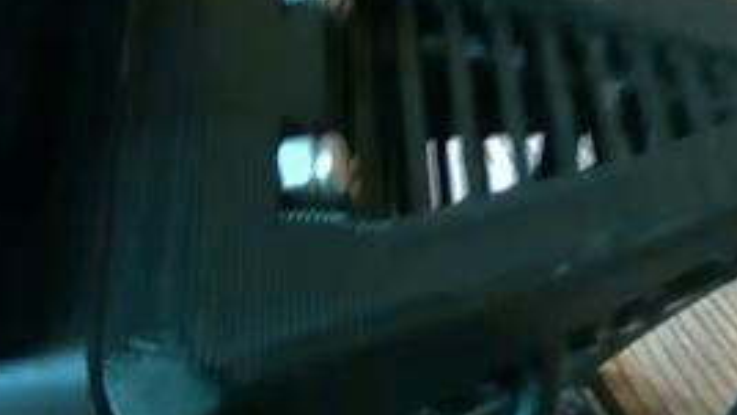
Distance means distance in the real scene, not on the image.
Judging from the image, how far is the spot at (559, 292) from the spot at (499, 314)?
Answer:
Roughly 0.6 centimeters in a straight line.
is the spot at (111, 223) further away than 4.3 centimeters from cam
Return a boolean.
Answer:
True
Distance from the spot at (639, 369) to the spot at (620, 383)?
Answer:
Around 1.6 centimeters.
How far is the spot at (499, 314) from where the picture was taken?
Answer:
Roughly 7.3 centimeters from the viewpoint.
